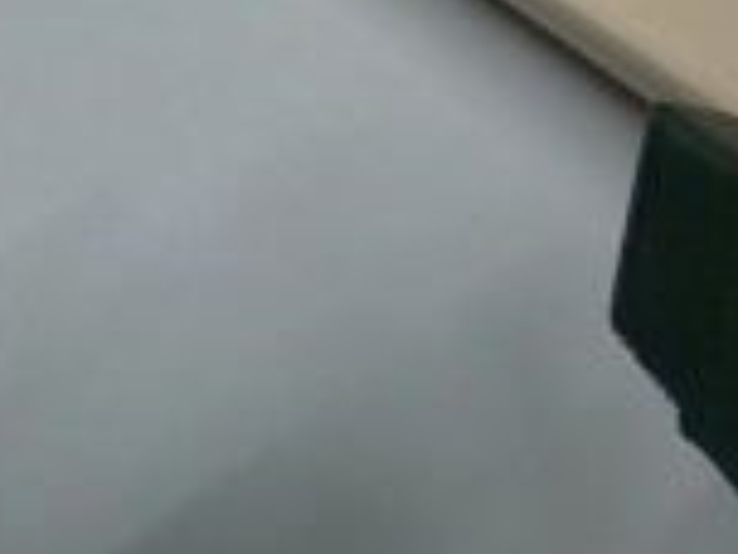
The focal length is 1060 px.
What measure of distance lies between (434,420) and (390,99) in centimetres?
5.3

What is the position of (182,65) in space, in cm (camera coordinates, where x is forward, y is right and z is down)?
(16.9, -3.1, -3.5)

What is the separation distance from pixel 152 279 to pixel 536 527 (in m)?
0.060

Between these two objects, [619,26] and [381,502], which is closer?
[381,502]

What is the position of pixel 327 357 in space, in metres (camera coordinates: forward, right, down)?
(0.142, -0.006, 0.011)

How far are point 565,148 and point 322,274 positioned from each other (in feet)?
0.135

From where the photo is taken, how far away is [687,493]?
0.439 feet

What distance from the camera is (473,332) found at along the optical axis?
0.145 m

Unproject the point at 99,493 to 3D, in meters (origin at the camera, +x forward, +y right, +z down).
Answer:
(0.132, -0.034, 0.027)

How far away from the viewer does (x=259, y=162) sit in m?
0.159

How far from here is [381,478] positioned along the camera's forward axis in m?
0.134

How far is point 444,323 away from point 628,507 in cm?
3.2

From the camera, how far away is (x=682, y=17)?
16.8 cm

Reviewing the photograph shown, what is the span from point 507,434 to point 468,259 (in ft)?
0.084

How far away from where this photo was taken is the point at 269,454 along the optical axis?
135 mm

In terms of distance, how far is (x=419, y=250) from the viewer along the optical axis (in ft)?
0.496

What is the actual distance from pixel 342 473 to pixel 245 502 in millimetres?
13

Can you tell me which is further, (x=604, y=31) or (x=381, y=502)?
(x=604, y=31)

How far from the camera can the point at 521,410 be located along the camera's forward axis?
0.139m

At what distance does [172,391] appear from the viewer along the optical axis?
13.9cm
